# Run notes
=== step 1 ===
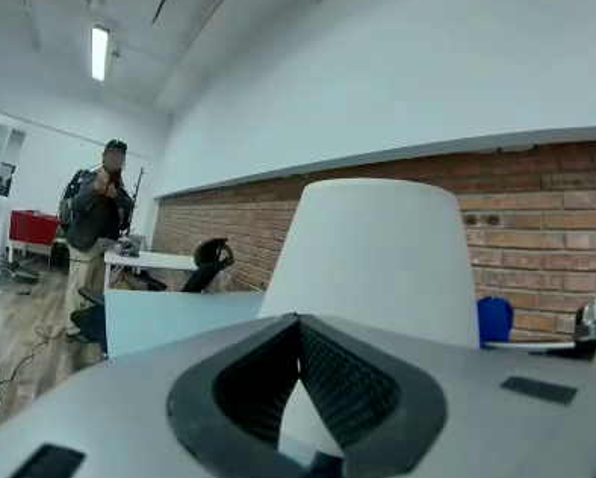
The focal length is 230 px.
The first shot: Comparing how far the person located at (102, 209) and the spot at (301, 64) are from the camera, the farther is the person located at (102, 209).
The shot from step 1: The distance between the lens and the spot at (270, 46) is 58 in.
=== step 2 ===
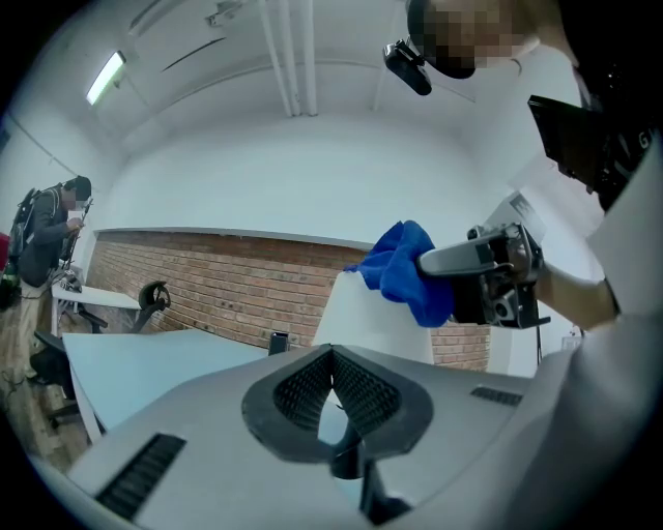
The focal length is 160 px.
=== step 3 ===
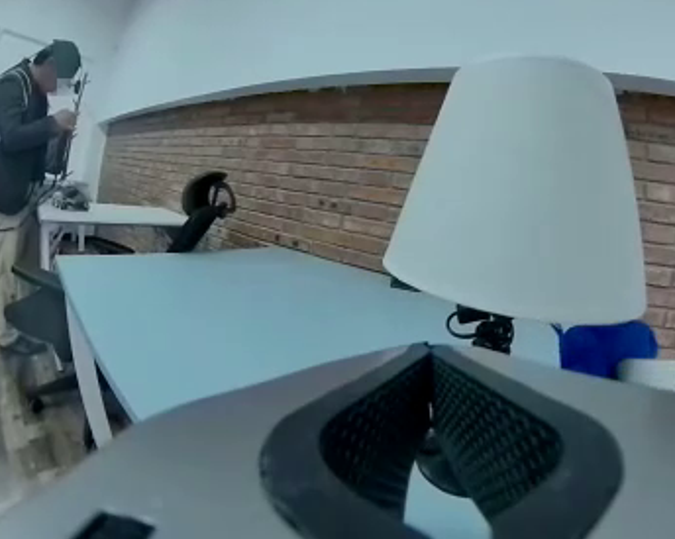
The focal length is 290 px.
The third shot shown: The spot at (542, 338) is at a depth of 23 in.
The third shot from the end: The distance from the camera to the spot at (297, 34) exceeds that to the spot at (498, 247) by 25 in.
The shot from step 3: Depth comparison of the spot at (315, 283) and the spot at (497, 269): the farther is the spot at (315, 283).
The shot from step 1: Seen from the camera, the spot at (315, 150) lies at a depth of 39 in.
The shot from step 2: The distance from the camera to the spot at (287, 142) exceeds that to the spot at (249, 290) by 6 in.
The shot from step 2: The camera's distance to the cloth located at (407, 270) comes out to 6 in.
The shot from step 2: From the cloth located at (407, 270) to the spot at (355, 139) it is 57 in.
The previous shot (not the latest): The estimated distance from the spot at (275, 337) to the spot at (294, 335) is 6 in.
